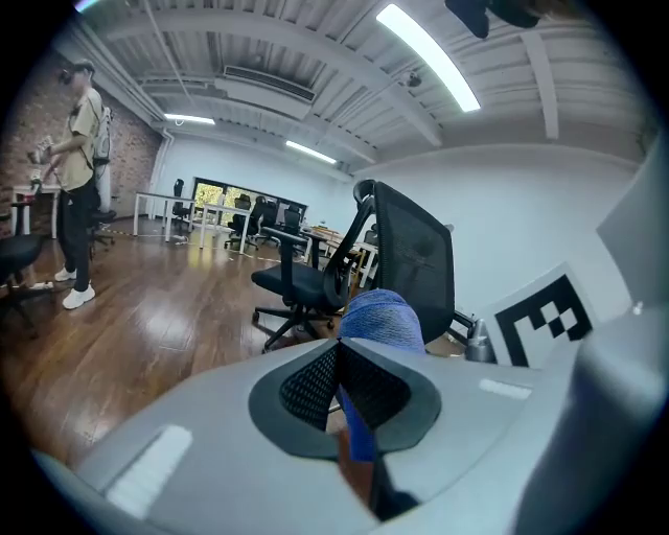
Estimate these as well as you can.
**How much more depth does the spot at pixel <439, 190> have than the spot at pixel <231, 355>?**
Approx. 135 cm.

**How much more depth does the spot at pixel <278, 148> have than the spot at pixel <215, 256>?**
Approx. 128 cm.

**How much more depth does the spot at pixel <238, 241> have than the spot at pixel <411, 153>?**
Approx. 53 cm.

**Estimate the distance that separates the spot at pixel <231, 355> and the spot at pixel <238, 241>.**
Approx. 286 cm.

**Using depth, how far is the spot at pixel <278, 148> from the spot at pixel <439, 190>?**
Approx. 374 cm.

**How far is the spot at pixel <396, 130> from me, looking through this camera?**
Approx. 234 cm.

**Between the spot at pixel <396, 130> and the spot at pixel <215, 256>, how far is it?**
Approx. 382 cm.

